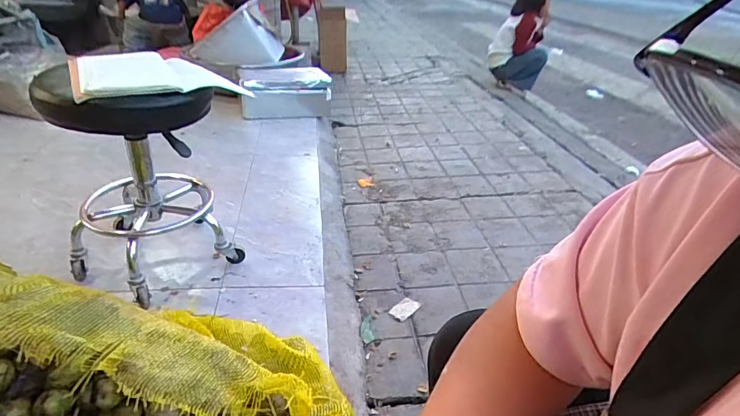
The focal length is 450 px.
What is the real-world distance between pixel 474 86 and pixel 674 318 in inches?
86.35

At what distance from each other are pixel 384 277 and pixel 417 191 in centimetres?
45.4

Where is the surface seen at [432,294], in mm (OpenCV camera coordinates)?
(149, 208, 1070)

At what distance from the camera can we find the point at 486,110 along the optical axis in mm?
1968

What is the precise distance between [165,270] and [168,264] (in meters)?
0.02

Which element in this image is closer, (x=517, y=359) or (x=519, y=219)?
(x=517, y=359)

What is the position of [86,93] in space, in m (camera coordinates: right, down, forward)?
(-0.458, -0.185, 0.722)

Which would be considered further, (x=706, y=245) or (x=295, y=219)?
(x=295, y=219)

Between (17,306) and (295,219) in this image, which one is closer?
(17,306)

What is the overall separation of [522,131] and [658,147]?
0.71 meters

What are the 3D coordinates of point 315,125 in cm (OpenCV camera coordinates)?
(-24.5, -36.9, 198.6)

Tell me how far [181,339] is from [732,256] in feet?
2.19

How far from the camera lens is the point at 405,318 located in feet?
3.27

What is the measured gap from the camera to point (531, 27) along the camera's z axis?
77.23 inches

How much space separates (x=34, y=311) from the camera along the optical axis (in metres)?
0.57

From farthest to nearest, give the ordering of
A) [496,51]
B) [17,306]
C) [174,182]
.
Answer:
[496,51] → [174,182] → [17,306]

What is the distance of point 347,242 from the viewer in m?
1.24

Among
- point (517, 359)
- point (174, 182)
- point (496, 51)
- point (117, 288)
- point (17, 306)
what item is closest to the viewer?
point (517, 359)

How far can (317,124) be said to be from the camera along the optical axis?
2003 millimetres

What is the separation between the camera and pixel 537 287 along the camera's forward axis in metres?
0.34

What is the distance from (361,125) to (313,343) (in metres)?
1.35

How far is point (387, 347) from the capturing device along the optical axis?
3.057ft

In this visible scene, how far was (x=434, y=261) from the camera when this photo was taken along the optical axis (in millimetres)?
1174
